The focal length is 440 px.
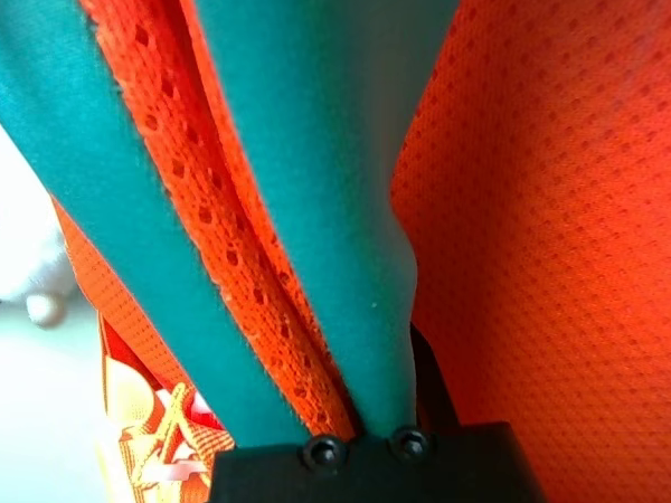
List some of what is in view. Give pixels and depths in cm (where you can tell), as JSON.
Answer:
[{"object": "orange buckle webbing", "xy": [159, 436]}, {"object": "shoulder strap", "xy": [215, 201], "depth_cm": 6.4}]

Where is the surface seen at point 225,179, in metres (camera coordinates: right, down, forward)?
(-0.016, -0.011, 0.065)

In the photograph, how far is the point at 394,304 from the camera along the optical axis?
0.07m

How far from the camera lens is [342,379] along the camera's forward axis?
0.252 ft

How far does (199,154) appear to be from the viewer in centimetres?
6.2

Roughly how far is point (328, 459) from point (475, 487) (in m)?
0.02

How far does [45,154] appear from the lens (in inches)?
2.29

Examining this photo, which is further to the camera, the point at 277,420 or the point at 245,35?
the point at 277,420

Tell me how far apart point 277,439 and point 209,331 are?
0.02 meters

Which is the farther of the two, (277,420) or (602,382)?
(602,382)

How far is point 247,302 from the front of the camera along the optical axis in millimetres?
68

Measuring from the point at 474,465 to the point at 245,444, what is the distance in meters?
0.04

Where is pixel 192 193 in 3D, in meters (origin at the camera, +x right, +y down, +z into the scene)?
(-0.020, -0.008, 0.062)

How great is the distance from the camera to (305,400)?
0.245 feet

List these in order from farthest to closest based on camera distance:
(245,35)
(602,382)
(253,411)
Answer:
(602,382), (253,411), (245,35)

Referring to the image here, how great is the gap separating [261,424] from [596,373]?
0.264 ft

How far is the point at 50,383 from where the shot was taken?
0.900ft

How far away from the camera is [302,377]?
0.07 meters
